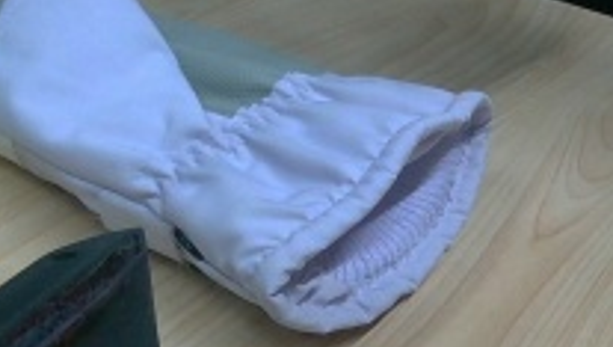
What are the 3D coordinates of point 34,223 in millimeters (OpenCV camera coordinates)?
(-79, 16, 204)

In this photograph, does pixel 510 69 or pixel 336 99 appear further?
pixel 510 69

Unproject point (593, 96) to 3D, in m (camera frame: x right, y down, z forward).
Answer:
(0.136, -0.037, 0.293)

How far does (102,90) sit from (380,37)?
0.175 metres

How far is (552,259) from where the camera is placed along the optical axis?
194mm

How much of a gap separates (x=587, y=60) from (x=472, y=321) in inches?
8.39

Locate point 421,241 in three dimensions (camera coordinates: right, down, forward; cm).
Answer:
(3.4, 2.0, 18.5)

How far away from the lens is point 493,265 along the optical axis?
19.1cm

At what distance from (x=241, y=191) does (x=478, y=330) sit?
0.240 ft

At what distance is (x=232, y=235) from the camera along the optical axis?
14.3cm

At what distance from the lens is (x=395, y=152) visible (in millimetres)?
162

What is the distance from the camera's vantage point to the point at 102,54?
0.688 feet

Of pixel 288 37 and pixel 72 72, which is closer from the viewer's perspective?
pixel 72 72

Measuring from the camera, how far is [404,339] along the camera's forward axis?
0.542ft

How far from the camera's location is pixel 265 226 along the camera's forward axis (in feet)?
0.467

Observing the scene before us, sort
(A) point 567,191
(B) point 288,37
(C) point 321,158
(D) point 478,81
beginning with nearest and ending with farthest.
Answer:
(C) point 321,158
(A) point 567,191
(D) point 478,81
(B) point 288,37

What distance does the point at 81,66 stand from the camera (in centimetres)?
20.7

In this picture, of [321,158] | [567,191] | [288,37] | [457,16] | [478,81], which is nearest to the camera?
[321,158]

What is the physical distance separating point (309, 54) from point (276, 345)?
182mm

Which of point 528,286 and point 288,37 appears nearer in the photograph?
point 528,286

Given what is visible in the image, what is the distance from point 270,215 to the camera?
146 millimetres

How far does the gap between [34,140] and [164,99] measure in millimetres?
37

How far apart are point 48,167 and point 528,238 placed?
146 millimetres
